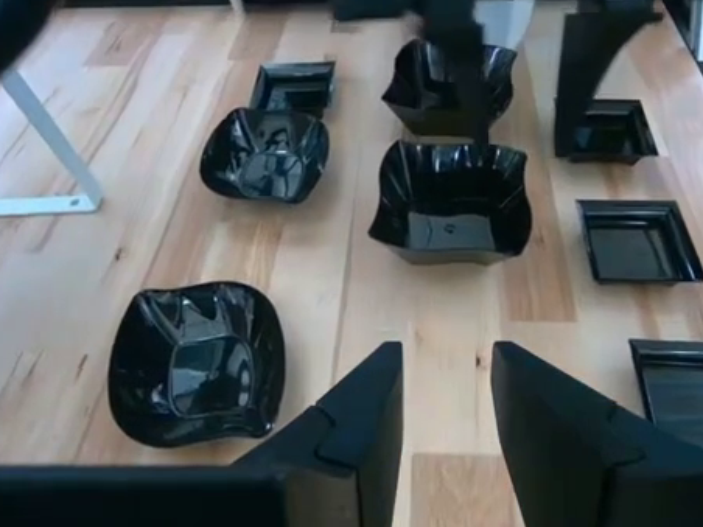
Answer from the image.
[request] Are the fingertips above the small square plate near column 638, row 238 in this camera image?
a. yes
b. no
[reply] b. no
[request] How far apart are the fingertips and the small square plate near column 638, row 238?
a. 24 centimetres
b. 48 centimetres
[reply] a. 24 centimetres
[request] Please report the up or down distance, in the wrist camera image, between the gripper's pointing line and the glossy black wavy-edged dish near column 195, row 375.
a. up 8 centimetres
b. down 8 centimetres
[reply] b. down 8 centimetres
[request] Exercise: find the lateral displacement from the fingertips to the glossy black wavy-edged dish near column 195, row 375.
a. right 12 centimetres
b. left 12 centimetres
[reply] b. left 12 centimetres
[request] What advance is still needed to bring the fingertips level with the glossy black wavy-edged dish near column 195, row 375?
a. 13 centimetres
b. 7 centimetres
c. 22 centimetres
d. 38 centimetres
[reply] a. 13 centimetres
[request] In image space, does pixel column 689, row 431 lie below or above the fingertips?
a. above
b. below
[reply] b. below
